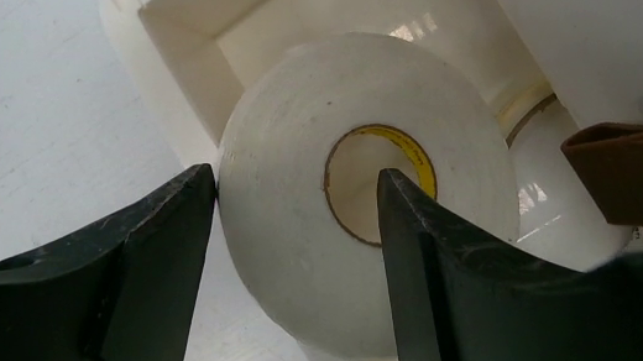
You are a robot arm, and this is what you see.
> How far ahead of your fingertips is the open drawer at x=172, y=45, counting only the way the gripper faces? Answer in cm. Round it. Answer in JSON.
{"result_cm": 5}
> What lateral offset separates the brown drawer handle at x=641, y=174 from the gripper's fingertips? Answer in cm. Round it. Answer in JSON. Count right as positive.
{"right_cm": 7}
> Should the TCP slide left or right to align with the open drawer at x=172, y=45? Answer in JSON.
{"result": "left"}
